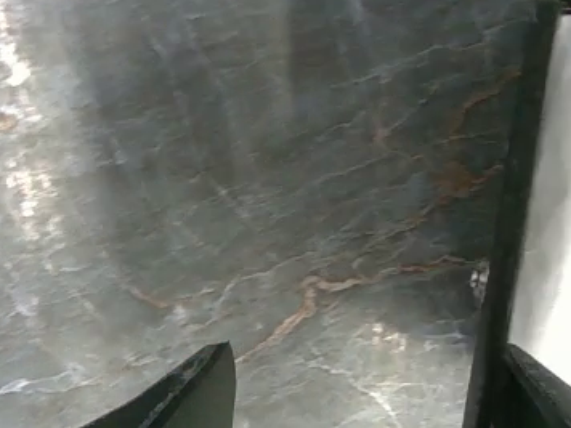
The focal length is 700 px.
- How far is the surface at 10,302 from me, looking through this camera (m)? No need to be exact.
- 0.17 m.
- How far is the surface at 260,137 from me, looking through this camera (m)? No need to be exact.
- 0.17 m.
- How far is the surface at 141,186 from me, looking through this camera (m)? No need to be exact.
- 0.17 m.
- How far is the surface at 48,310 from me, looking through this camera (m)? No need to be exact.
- 0.17 m.
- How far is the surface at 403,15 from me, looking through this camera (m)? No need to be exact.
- 0.16 m.
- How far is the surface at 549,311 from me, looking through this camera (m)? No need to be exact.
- 0.17 m.
